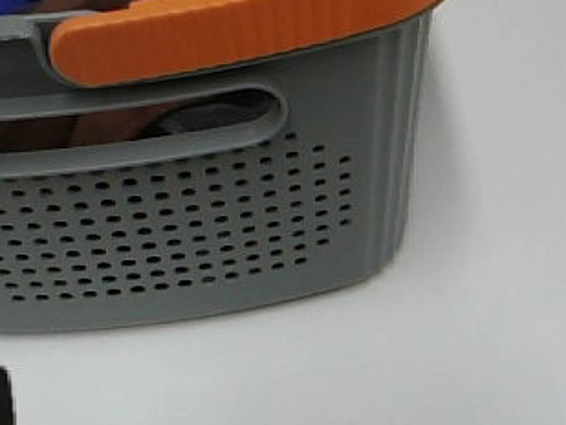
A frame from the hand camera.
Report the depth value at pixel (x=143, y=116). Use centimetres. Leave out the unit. 32.9
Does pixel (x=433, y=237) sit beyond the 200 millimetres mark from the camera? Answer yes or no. Yes
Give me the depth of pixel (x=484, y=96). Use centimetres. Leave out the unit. 50.7
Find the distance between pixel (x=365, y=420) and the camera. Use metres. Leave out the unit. 0.387
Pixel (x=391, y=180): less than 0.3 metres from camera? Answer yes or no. No
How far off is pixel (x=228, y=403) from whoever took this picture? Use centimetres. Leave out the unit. 39.6
